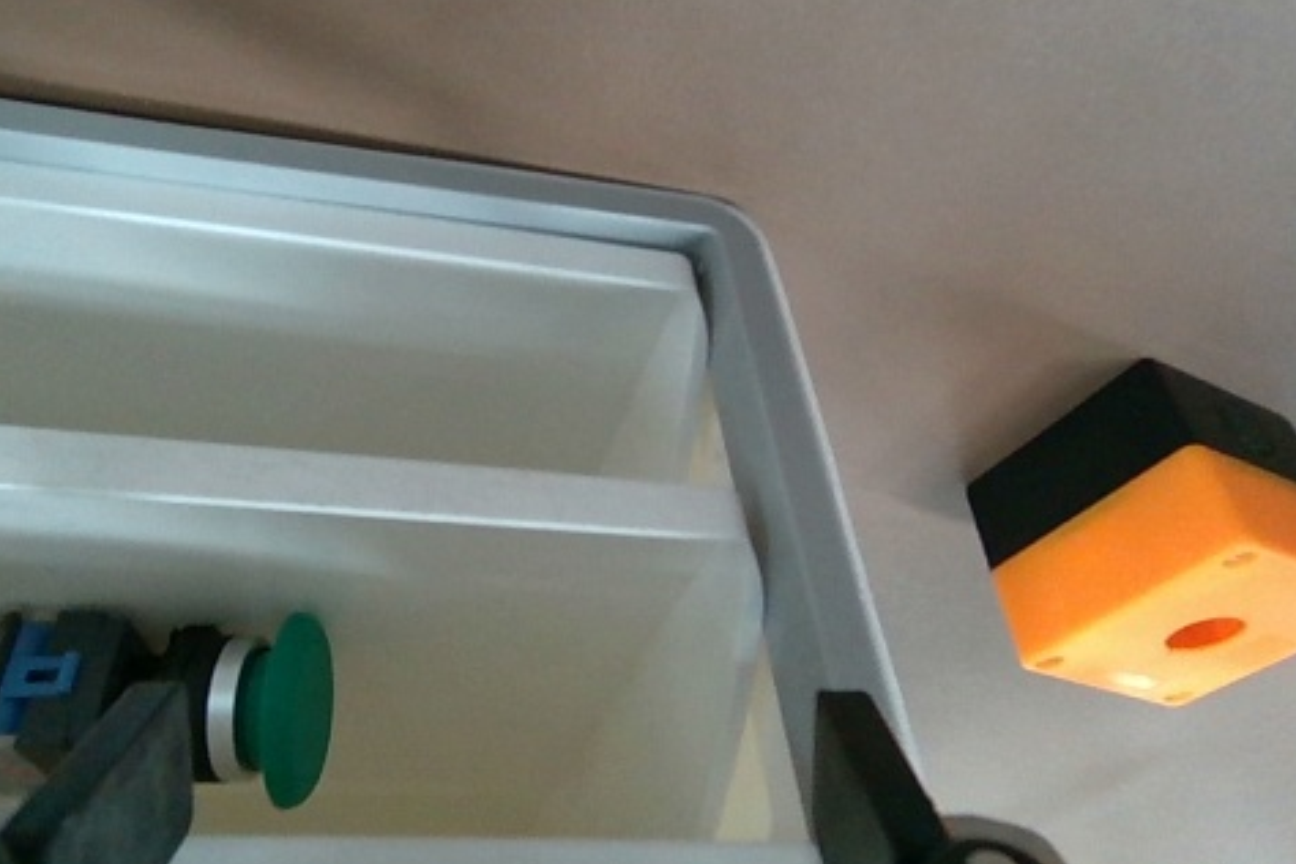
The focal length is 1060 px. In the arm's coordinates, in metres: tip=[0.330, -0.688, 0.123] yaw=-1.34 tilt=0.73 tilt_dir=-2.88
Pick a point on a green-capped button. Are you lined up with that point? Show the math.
Green-capped button: at (291, 712)
Where the gripper would land if lowered straight down: (502, 748)
Offset right in the picture ~ -0.044 m
Offset up in the picture ~ -0.039 m (as if seen from straight overhead; perspective puts the point's pixel above the landing spot)
Picture right, in the arm's axes = (cos(yaw), sin(yaw)) = (cos(-1.34), sin(-1.34)) = (0.229, -0.973)
Picture up, in the arm's axes = (-sin(yaw), cos(yaw)) = (0.973, 0.229)
Move = offset right * picture right + offset up * picture up = -0.044 * (0.229, -0.973) + (-0.039) * (0.973, 0.229) = (-0.048, 0.034) m
Goal = tip + move = (0.330, -0.688) + (-0.048, 0.034) = (0.282, -0.654) m
Distance to move = sqrt((-0.048)**2 + 0.034**2) = 0.059 m
Lined up (within 0.02 m)? 0.059 >= 0.02, so no
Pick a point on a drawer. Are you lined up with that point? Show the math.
Drawer: at (233, 392)
Where the gripper would land if lowered straight down: (502, 748)
Offset right in the picture ~ -0.071 m
Offset up in the picture ~ -0.041 m (as if seen from straight overhead; perspective puts the point's pixel above the landing spot)
Picture right, in the arm's axes = (cos(yaw), sin(yaw)) = (cos(-1.34), sin(-1.34)) = (0.229, -0.973)
Picture up, in the arm's axes = (-sin(yaw), cos(yaw)) = (0.973, 0.229)
Move = offset right * picture right + offset up * picture up = -0.071 * (0.229, -0.973) + (-0.041) * (0.973, 0.229) = (-0.056, 0.060) m
Goal = tip + move = (0.330, -0.688) + (-0.056, 0.060) = (0.274, -0.628) m
Distance to move = sqrt((-0.056)**2 + 0.060**2) = 0.082 m
Lined up (within 0.02 m)? 0.082 >= 0.02, so no
